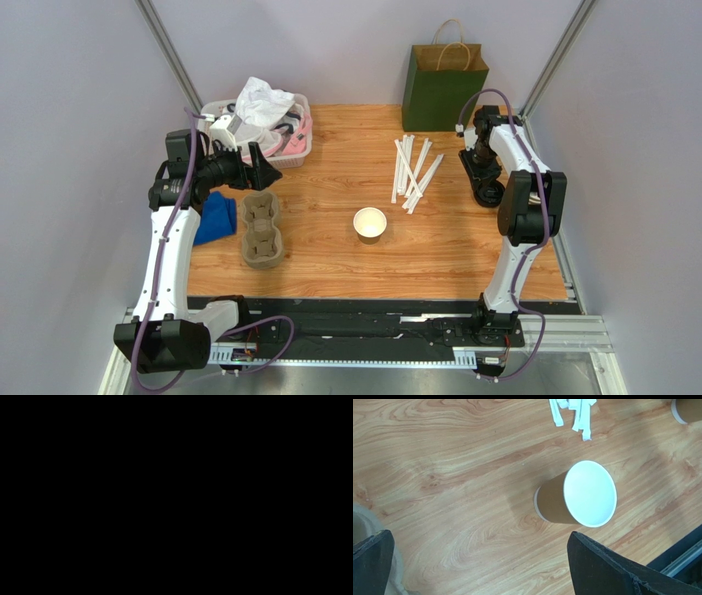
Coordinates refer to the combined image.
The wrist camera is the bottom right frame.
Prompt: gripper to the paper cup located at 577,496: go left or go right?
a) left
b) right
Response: b

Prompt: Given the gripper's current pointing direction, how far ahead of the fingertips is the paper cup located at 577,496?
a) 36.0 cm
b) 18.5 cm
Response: b

